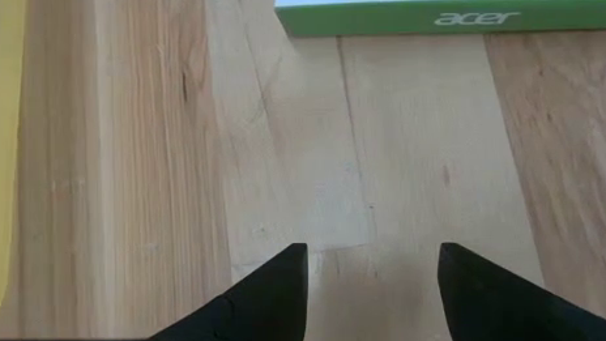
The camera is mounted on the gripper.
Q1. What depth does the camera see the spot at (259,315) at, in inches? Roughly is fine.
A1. Close to 3in.

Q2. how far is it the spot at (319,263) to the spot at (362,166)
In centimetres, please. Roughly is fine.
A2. About 3cm apart.

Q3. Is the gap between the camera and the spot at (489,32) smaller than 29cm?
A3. yes

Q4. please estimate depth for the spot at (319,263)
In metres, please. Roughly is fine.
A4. Its depth is about 0.12m.

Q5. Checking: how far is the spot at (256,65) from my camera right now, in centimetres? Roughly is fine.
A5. Roughly 15cm.

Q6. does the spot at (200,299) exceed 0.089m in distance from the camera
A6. yes

